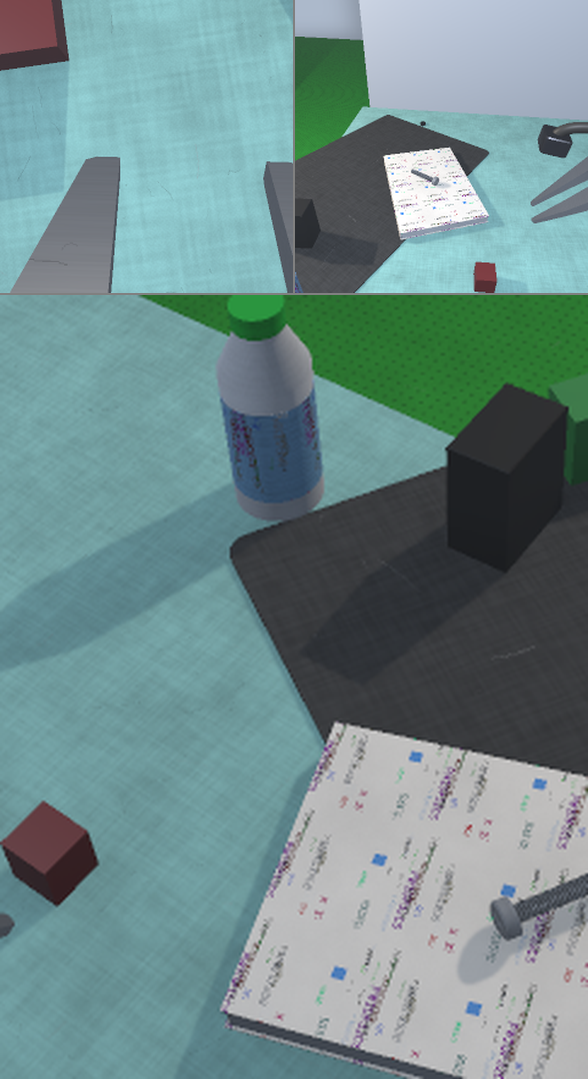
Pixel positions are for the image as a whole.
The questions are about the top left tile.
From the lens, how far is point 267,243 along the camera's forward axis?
223 mm

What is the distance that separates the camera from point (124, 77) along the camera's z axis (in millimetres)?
224

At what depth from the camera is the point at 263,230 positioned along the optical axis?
0.731 ft

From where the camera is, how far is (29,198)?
0.223 m

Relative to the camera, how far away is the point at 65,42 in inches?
8.68

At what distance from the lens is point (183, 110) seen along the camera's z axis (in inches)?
8.82

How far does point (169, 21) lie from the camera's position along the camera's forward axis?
0.225 m

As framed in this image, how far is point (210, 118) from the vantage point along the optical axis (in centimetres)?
22.4
